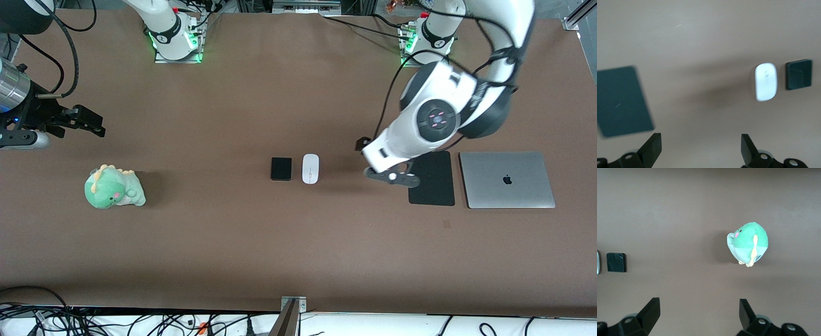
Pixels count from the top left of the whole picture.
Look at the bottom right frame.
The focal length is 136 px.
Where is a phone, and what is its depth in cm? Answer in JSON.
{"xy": [616, 262], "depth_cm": 57.7}
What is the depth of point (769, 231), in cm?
54.6
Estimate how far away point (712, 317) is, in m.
0.609
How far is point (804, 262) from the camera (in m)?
0.557
